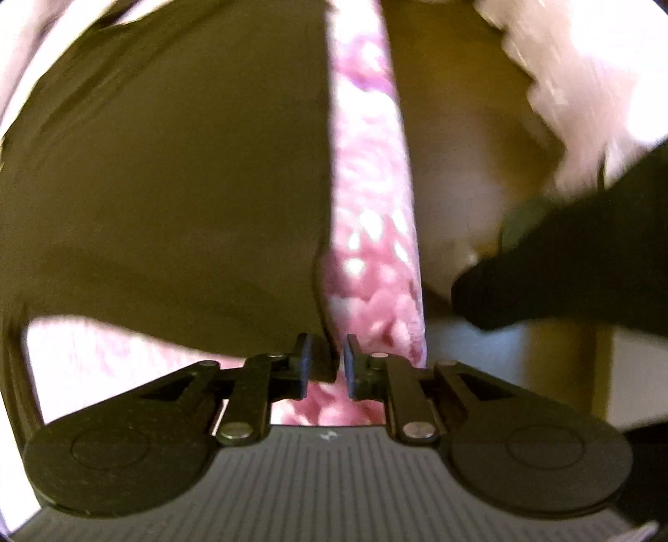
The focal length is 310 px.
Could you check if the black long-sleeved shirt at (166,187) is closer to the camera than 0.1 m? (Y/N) N
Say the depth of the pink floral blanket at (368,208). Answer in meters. 0.192 m
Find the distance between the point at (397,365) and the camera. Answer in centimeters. 10.0 cm
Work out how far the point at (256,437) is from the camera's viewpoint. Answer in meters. 0.061 m
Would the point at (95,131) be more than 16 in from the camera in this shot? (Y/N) N
